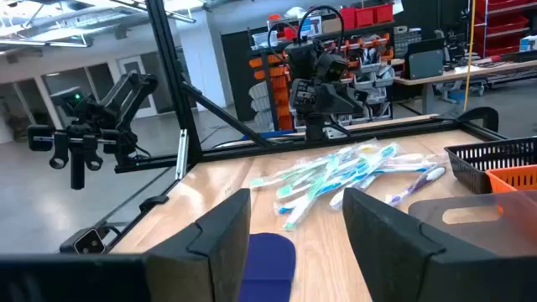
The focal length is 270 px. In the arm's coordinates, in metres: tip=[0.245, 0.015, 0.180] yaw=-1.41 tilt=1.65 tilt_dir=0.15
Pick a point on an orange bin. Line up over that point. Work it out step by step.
Orange bin: at (523, 174)
Where the gripper would land: below the picture
Error right in the picture ≈ 0.303 m
Error up in the picture ≈ 0.232 m
Picture right, in the arm's axes = (cos(yaw), sin(yaw)) = (cos(-1.41), sin(-1.41)) = (0.160, -0.987)
Picture up, in the arm's axes = (-sin(yaw), cos(yaw)) = (0.987, 0.160)
Move = error right * picture right + error up * picture up = 0.303 * (0.160, -0.987) + 0.232 * (0.987, 0.160) = (0.277, -0.262) m
Goal = tip + move = (0.245, 0.015) + (0.277, -0.262) = (0.522, -0.247) m
Length of the move = sqrt(0.277^2 + (-0.262)^2) = 0.381 m
Already lined up (within 0.02 m)? 0.381 >= 0.02, so no
